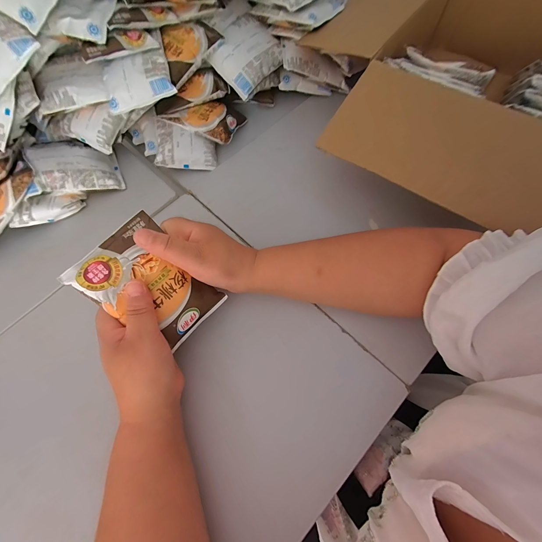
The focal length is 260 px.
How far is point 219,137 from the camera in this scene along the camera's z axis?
16.03 inches

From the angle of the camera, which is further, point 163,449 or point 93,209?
point 93,209

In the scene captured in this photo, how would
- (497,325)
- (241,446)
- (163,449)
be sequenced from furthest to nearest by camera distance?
(241,446) > (163,449) > (497,325)

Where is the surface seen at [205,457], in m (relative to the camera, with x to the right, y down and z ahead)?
(-0.067, 0.191, 0.264)

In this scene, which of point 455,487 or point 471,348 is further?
point 471,348

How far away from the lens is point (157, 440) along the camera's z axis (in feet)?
0.740

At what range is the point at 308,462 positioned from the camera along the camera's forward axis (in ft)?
0.952

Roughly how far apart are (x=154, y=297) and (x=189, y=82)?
1.150ft

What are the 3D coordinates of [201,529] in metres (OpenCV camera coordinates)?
(-0.062, 0.231, 0.230)

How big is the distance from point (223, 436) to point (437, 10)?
0.713 metres

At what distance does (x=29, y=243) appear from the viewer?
1.249 feet

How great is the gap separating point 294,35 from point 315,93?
0.289 ft

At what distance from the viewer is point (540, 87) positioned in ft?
1.064

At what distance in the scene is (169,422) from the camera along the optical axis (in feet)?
0.780

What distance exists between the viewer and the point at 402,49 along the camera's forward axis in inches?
14.89

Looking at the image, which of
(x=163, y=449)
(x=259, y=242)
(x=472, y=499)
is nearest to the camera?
(x=472, y=499)

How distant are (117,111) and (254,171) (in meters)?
0.208

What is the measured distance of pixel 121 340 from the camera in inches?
9.38

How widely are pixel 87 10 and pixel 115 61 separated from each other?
5.7 centimetres

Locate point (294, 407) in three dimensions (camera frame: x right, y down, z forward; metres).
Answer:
(0.028, 0.163, 0.308)

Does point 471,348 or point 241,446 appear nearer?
point 471,348

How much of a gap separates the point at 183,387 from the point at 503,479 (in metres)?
0.261

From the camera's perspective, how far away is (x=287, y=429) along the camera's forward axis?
0.985 ft
